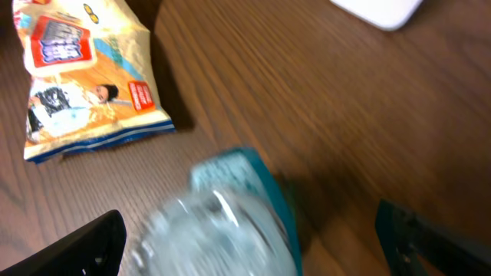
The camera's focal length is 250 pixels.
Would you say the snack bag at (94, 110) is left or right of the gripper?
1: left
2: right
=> 1: left
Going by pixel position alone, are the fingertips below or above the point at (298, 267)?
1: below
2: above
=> 2: above
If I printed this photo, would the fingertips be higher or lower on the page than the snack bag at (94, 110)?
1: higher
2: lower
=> 2: lower
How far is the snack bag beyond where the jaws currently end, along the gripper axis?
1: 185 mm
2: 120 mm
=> 2: 120 mm
